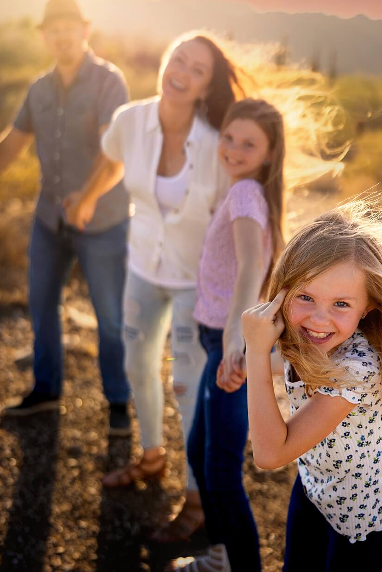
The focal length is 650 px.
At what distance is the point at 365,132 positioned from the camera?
14.0m

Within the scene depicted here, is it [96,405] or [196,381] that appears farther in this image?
[96,405]

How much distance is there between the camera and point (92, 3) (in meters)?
4.70

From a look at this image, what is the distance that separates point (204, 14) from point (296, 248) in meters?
76.3

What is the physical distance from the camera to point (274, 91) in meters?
2.20

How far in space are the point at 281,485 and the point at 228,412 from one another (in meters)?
1.17

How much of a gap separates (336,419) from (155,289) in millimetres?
1205

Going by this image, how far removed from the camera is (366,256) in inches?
54.3

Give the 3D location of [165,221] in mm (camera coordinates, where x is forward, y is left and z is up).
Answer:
(2378, 93, 239)

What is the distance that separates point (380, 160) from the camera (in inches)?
420

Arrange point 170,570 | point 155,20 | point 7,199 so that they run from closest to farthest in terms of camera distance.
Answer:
point 170,570
point 7,199
point 155,20

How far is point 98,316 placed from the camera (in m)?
3.09

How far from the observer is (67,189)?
3.03 metres

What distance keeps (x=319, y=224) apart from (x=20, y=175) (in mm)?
7026

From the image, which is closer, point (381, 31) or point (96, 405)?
point (96, 405)

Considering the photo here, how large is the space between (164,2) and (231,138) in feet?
248

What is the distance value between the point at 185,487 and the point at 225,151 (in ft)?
5.00

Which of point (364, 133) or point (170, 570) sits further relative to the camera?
point (364, 133)

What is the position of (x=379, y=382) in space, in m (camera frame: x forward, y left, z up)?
(1.39, -0.40, -0.21)

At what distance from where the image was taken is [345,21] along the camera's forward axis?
3788 cm

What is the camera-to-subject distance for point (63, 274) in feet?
10.3

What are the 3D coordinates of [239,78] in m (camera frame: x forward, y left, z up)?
(2.29, -0.17, 0.74)

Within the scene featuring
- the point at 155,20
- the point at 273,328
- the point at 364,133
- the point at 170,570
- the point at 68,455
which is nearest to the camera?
the point at 273,328
